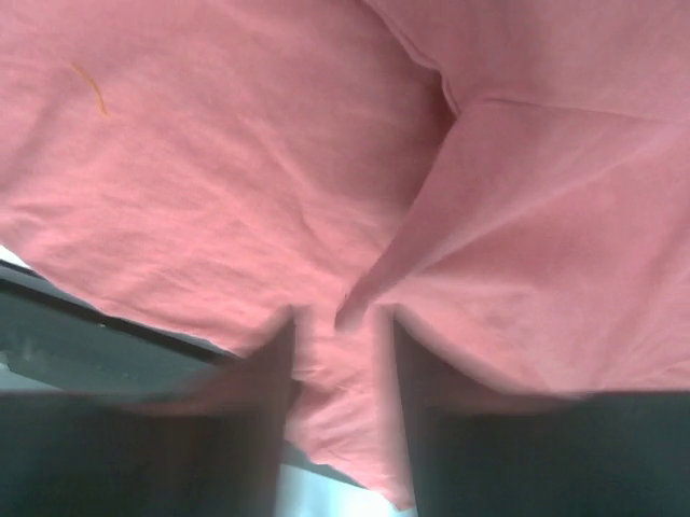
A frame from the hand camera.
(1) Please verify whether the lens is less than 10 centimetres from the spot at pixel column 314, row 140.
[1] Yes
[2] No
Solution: [2]
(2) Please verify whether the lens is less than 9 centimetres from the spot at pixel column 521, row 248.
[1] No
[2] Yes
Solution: [1]
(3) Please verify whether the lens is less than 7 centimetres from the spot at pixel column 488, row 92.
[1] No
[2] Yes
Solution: [1]
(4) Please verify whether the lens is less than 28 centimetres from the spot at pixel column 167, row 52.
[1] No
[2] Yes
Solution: [2]
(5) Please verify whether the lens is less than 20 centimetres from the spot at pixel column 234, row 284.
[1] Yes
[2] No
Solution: [2]
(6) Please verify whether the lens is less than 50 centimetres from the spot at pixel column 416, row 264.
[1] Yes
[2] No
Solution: [1]
